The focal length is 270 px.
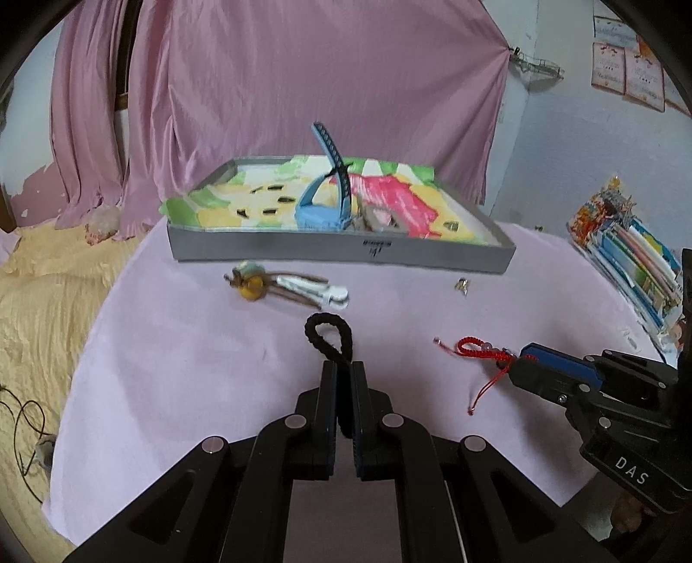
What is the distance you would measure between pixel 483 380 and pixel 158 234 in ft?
1.093

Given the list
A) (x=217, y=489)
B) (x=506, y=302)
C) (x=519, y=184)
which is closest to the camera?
(x=217, y=489)

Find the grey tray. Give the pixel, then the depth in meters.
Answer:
(338,251), 0.217 meters

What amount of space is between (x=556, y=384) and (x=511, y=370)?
3.1 cm

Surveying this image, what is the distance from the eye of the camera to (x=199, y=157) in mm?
721

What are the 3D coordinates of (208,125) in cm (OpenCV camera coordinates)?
(-46.6, -61.3, 69.2)

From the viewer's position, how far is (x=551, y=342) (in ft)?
0.638

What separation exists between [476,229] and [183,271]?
342 mm

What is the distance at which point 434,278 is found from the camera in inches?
9.20

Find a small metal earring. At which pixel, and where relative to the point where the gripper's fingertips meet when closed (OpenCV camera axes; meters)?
(460,285), offset (0.109, -0.050, 0.096)

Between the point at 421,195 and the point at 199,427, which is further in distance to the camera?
the point at 421,195

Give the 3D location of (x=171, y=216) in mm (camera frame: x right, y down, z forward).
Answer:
(-147, -73, 186)

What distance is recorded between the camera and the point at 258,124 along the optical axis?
0.763 m

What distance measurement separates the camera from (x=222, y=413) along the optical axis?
0.121 metres

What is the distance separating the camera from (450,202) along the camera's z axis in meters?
0.370

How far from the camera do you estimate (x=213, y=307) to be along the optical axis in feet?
0.569

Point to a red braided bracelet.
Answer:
[476,348]

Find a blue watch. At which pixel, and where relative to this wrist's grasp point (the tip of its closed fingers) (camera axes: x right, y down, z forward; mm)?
(322, 208), offset (-19, -130, 129)

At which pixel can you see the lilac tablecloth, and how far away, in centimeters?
(172, 354), 14.0 centimeters

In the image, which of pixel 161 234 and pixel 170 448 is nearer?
pixel 170 448

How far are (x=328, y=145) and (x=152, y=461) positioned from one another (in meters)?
0.264

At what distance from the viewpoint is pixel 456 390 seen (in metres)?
0.151
